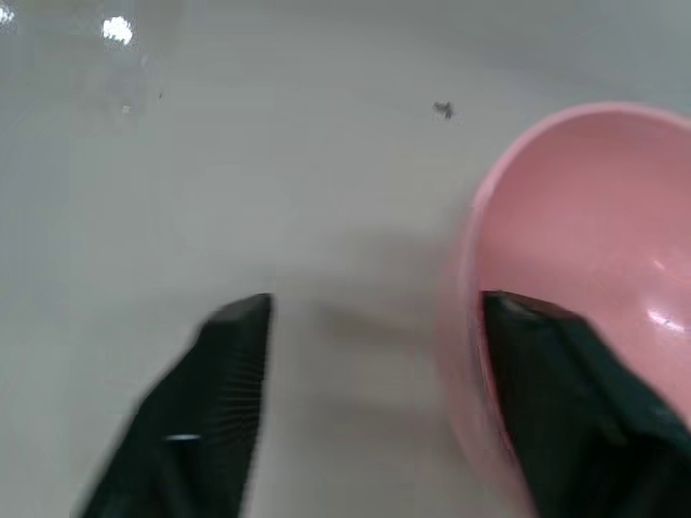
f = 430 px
farther one between the spot at (x=166, y=101) and the spot at (x=477, y=348): spot at (x=166, y=101)
the spot at (x=503, y=336) distance from viewpoint (millimeters): 85
the spot at (x=486, y=389) depth estimate (millimeters): 90
the spot at (x=361, y=325)-the spot at (x=533, y=304) closer to camera: spot at (x=533, y=304)
the spot at (x=236, y=346) camera depth (millimeters): 74
direct distance the spot at (x=533, y=304)–the spot at (x=503, y=336) (millimeters): 9
